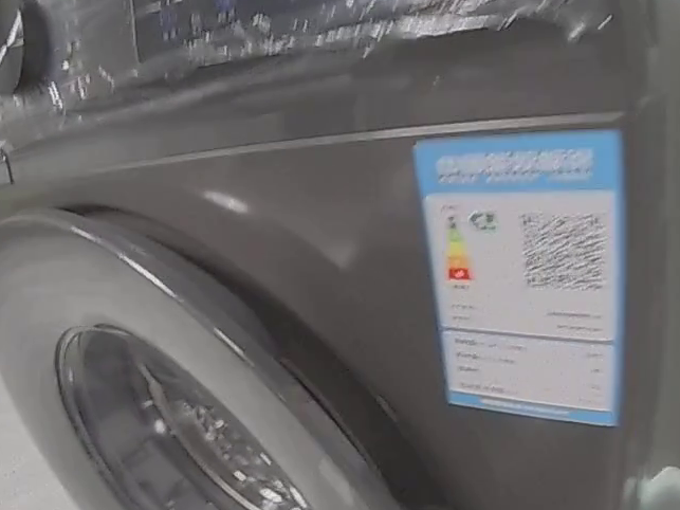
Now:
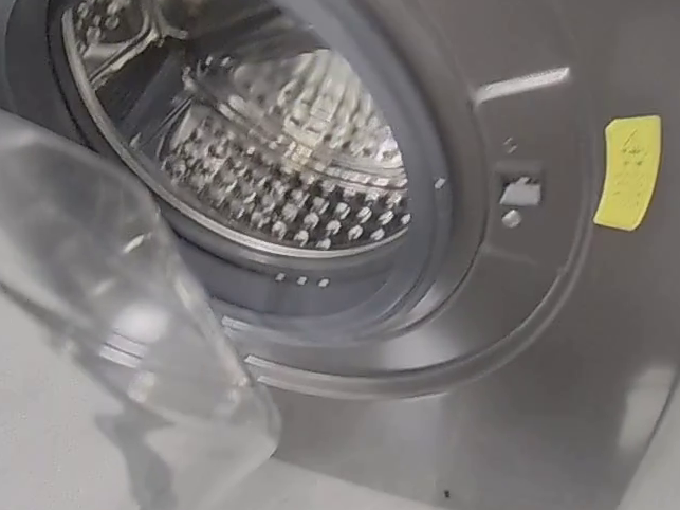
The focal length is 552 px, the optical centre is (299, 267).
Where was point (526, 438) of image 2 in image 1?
out of view
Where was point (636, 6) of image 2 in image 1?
[491, 492]
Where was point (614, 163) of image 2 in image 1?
out of view
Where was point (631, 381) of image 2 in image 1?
out of view
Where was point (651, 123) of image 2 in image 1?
out of view
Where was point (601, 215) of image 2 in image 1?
out of view
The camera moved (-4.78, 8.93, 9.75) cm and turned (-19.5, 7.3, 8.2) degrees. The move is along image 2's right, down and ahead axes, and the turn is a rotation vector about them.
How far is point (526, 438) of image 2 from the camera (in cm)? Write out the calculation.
Match in image 1: out of view, so can't triangulate
Depth by eye: about 36.8 cm
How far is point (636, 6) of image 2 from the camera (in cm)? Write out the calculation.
Match in image 1: (491, 492)
Lens distortion: too large to triangulate
Depth by eye: about 15.0 cm
